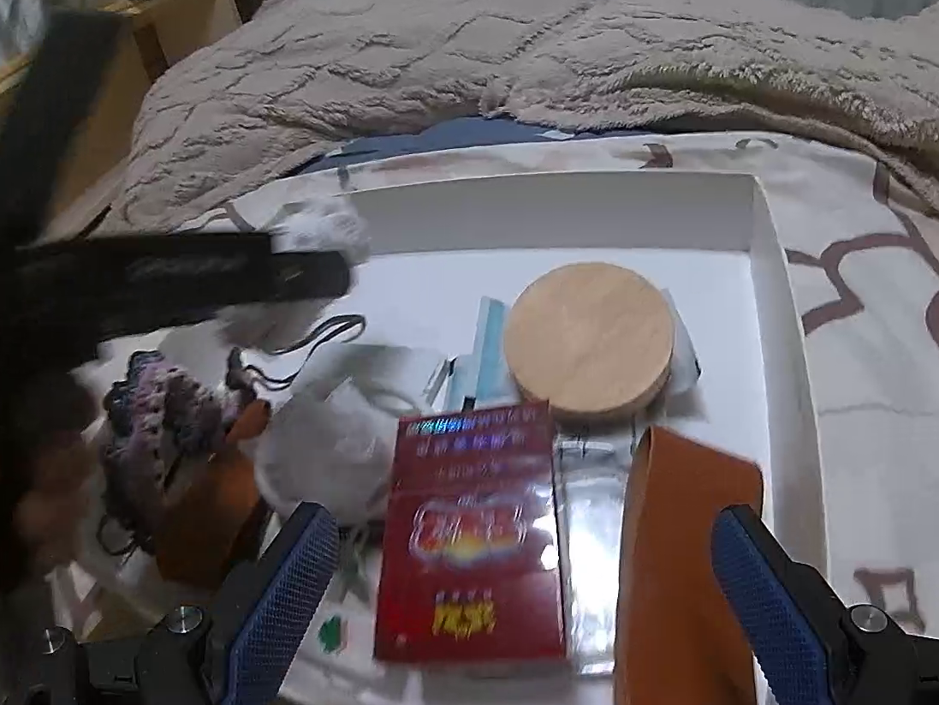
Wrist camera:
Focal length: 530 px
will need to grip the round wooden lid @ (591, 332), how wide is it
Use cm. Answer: 6.6 cm.
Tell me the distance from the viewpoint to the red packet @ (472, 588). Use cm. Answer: 13.9 cm.
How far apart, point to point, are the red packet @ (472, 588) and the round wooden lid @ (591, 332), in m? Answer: 0.107 m.
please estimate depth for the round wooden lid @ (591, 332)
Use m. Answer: 0.204 m.
